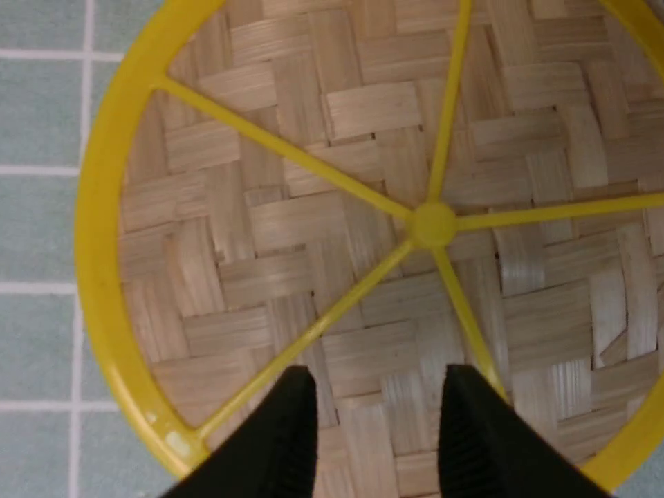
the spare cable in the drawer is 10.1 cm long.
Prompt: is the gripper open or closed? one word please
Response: open

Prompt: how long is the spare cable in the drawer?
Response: 10.1 cm

Prompt: How far is the spot at (433, 224) from the surface at (326, 35), in m? Reply in plain English.
Response: The Euclidean distance from the spot at (433, 224) to the surface at (326, 35) measures 0.071 m.

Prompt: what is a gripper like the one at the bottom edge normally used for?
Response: it's used for grasping and picking things up.

Prompt: Judging from the image, how far is the surface at (645, 435) from the surface at (595, 297), in m? Reply in plain English.
Response: The direct distance between the surface at (645, 435) and the surface at (595, 297) works out to 0.053 m.

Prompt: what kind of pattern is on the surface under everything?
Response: a grid of pale lines

Prompt: please estimate depth for the spot at (433, 224)
Give it in m. Reply in plain English.
Response: The scene depth at the spot at (433, 224) is 0.176 m.

Prompt: Estimate the camera's range to the surface at (326, 35). Give it in m. Reply in plain English.
Response: The camera sees the surface at (326, 35) at a depth of 0.198 m.

